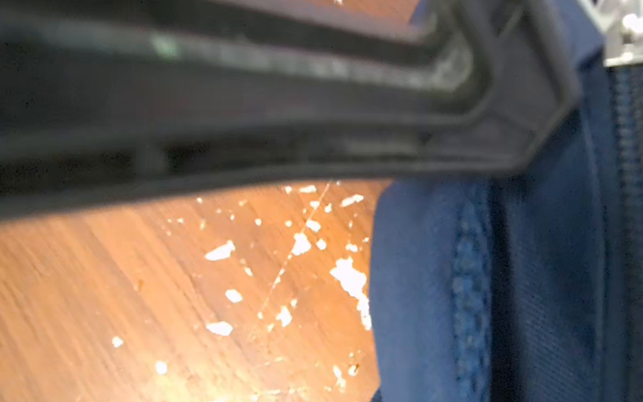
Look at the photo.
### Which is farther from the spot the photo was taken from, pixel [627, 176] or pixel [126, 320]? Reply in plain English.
Between pixel [627, 176] and pixel [126, 320], the greater distance from the camera belongs to pixel [126, 320].

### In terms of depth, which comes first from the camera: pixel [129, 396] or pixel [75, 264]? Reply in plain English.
The nearer to the camera, of pixel [129, 396] and pixel [75, 264], is pixel [129, 396].

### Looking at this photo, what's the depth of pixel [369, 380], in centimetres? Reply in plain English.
Judging by eye, pixel [369, 380] is 19.5 centimeters from the camera.

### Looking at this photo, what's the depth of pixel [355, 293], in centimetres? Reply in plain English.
The z-distance from the camera to pixel [355, 293] is 21.8 centimeters.

